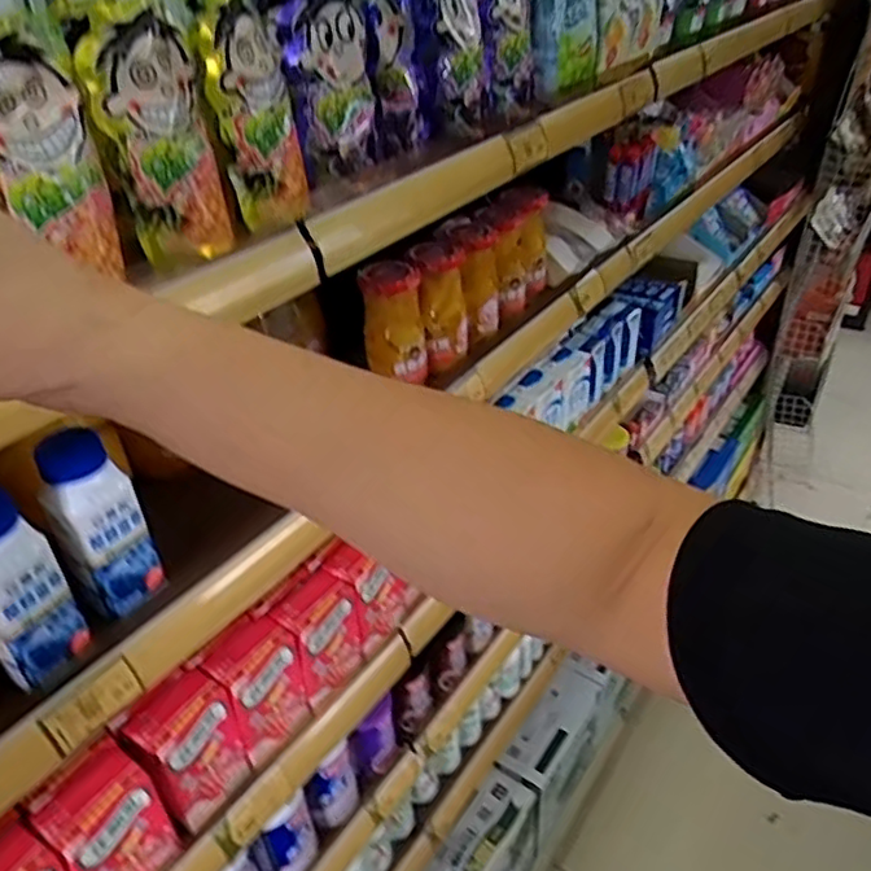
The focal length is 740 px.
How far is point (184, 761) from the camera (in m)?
0.56
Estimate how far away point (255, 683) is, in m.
0.60
